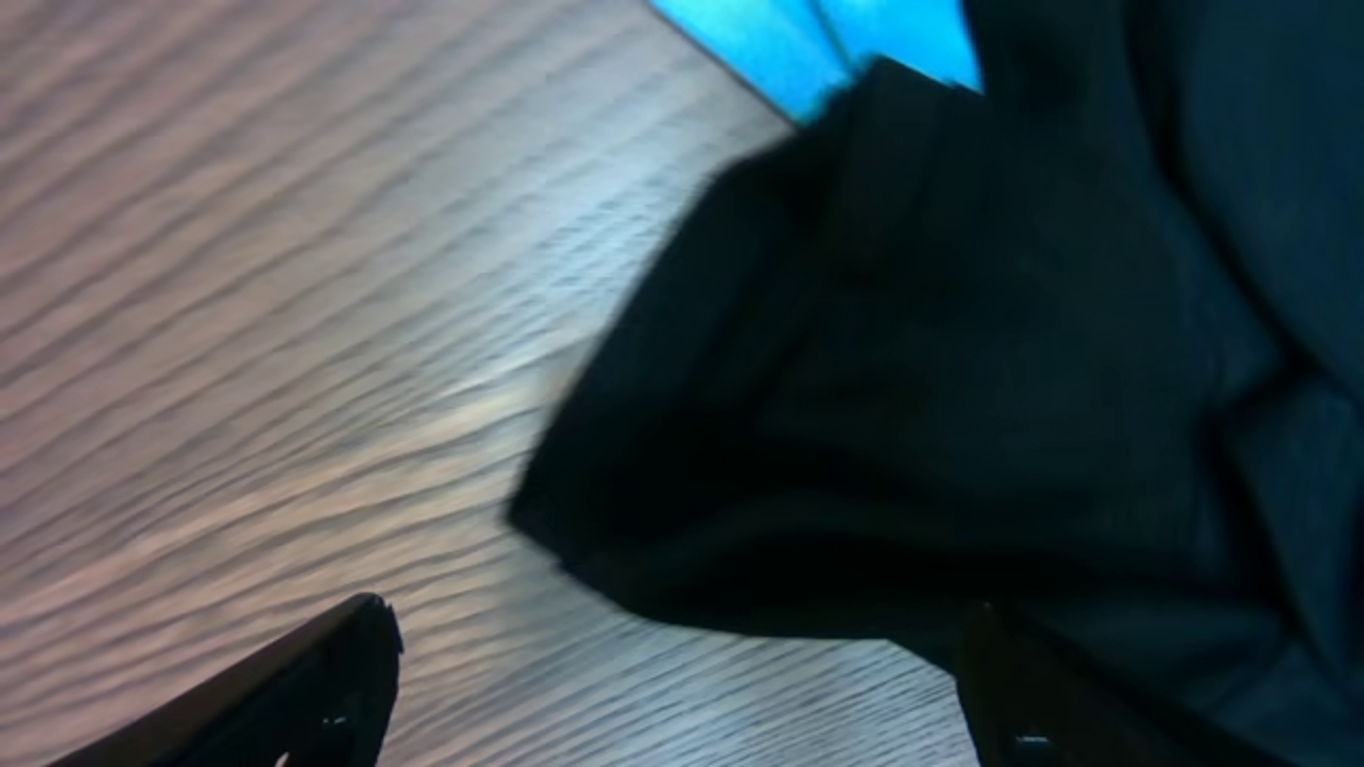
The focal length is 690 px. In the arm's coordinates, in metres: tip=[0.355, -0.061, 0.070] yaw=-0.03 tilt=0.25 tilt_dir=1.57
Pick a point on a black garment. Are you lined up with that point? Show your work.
Black garment: at (972, 380)
Going straight down, the gripper lands at: (680, 469)
Offset right in the picture: about 0.069 m
Offset up in the picture: about 0.023 m
Picture right, in the arm's axes = (cos(yaw), sin(yaw)) = (cos(-0.03), sin(-0.03)) = (1.000, -0.030)
Picture up, in the arm's axes = (-sin(yaw), cos(yaw)) = (0.030, 1.000)
Move = offset right * picture right + offset up * picture up = 0.069 * (1.000, -0.030) + 0.023 * (0.030, 1.000) = (0.070, 0.021) m
New position = tip + move = (0.355, -0.061) + (0.070, 0.021) = (0.425, -0.040) m
Distance to move = sqrt(0.070^2 + 0.021^2) = 0.073 m
Lined up (within 0.02 m)? 0.073 >= 0.02, so no
